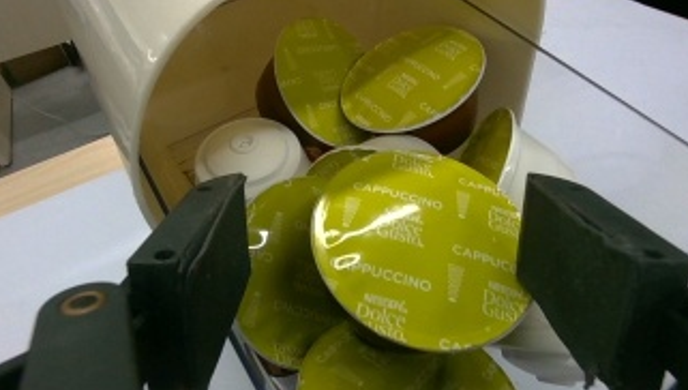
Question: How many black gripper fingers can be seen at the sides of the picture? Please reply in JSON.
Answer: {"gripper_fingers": 2}

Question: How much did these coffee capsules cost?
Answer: Can't tell from the photo.

Question: Tell me the distance between the camera and the point at (307, 313). [cm]
Answer: 12.3 cm

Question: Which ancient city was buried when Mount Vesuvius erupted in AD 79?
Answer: Pompeii was buried by the eruption of Mount Vesuvius in AD 79.

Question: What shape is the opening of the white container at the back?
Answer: Rounded, with a curved rim.

